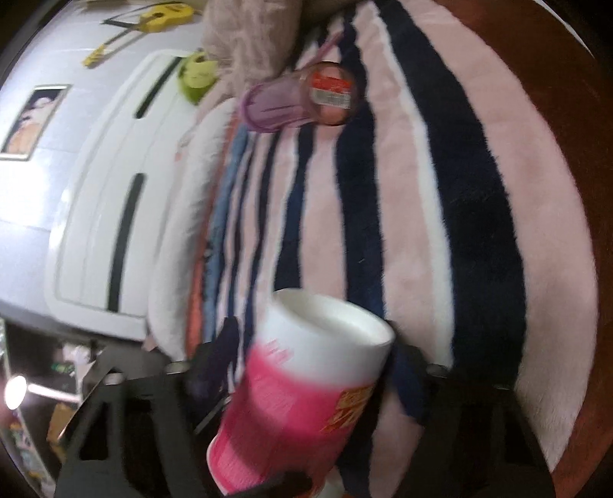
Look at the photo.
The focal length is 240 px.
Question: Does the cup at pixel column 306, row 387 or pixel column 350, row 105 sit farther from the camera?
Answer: Pixel column 350, row 105.

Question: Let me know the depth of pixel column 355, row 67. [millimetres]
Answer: ~166 millimetres.

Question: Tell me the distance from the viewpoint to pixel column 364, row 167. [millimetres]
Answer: ~141 millimetres.

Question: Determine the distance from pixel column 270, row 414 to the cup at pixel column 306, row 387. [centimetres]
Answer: ~2.1 centimetres.

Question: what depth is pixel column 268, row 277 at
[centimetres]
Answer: ~21.6 centimetres.

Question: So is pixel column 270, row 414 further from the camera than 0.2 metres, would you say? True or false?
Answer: False.

